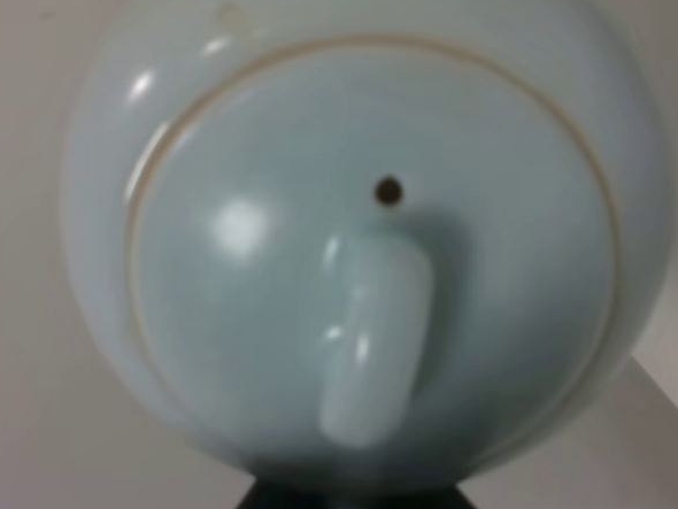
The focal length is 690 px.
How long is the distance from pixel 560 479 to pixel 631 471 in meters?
0.03

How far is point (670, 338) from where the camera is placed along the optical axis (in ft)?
0.77

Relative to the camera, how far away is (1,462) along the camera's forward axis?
26.6 cm

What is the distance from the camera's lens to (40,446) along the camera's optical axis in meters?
0.27

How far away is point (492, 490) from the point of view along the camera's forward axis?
28.0cm

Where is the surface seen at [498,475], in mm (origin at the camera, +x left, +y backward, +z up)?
(-64, -281, -89)

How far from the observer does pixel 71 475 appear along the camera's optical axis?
265mm

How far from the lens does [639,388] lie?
28.8cm

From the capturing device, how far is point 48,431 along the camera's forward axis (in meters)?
0.27

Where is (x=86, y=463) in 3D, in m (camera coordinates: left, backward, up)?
(0.096, -0.266, -0.080)

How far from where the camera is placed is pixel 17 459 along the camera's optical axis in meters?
0.27

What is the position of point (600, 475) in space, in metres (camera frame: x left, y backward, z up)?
(-0.105, -0.281, -0.089)

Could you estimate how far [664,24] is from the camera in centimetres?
16.0
